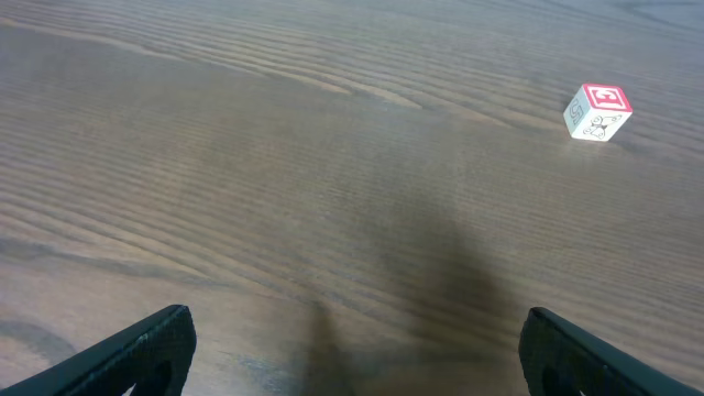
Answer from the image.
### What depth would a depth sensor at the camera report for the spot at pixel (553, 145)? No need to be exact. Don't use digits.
twenty-eight centimetres

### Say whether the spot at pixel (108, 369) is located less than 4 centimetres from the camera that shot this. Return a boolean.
false

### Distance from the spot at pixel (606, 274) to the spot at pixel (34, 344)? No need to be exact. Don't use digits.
thirty-two centimetres

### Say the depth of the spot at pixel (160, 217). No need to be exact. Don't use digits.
twenty-three centimetres

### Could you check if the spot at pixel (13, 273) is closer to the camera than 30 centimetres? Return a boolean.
true

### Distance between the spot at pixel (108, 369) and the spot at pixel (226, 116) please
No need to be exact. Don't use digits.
twenty-four centimetres

